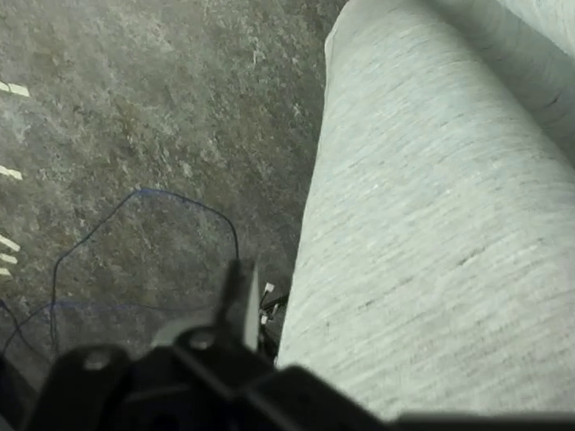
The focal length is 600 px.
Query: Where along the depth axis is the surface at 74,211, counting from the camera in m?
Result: 1.99
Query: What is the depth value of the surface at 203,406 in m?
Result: 0.11
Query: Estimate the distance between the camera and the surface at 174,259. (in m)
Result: 2.00
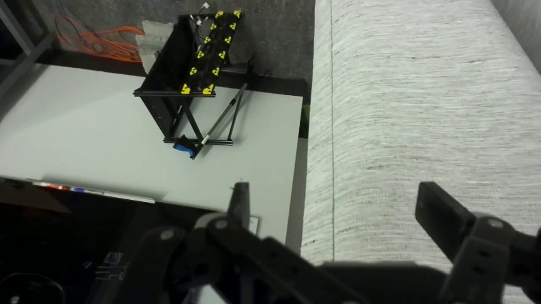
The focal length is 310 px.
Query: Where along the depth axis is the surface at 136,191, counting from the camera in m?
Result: 1.52
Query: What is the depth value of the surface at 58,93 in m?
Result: 1.76
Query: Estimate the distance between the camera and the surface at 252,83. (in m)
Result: 1.89
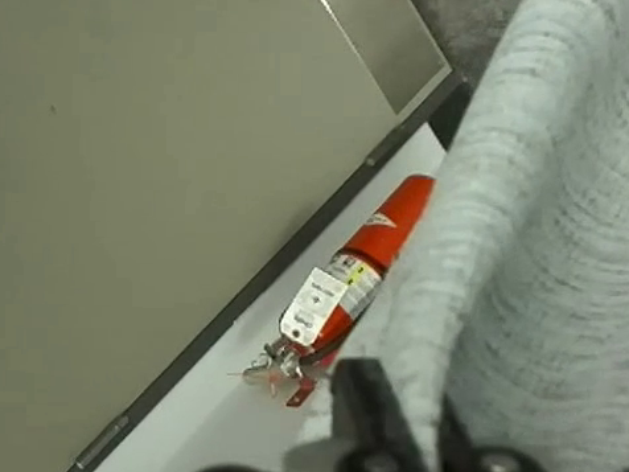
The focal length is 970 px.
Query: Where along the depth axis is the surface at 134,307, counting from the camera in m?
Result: 1.81
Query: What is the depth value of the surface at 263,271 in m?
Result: 1.99
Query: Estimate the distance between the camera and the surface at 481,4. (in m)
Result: 2.21
